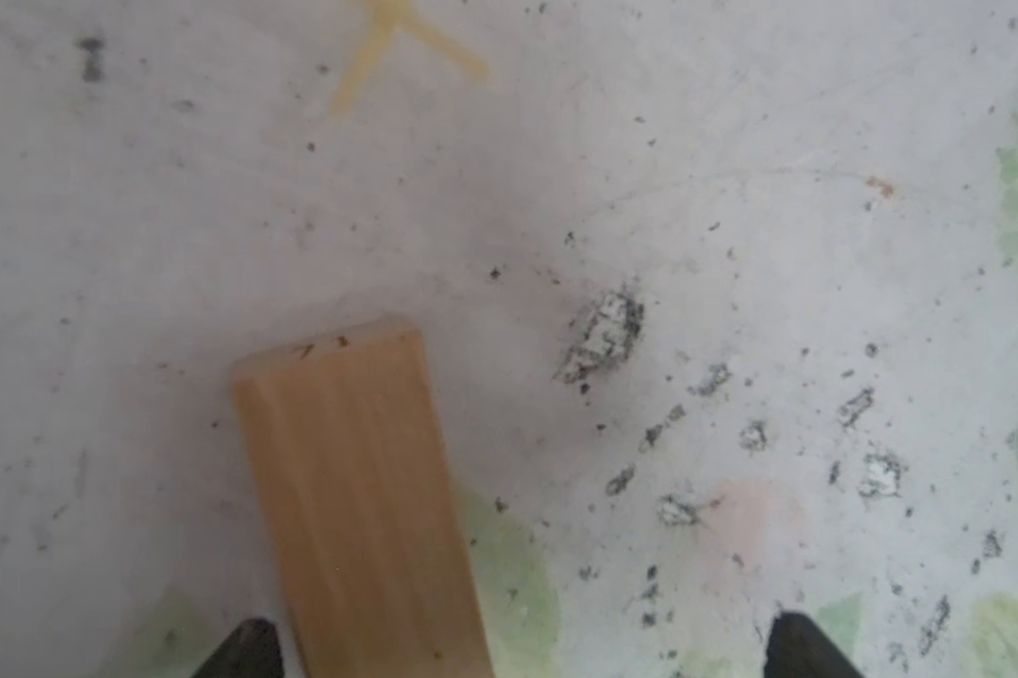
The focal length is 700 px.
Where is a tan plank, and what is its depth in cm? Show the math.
Position in the image: (334, 400)
Opposite edges: (297, 639), (475, 593)
Span in pixels = sqrt((475 - 297)^2 + (639 - 593)^2) = 184 px
True span: about 2.4 cm
Distance from the camera = focal length * true span / span in pixels = 700 * 2.4 / 184 = 9.1 cm
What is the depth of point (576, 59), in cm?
11.5
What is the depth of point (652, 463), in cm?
12.5
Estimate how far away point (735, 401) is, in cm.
13.0
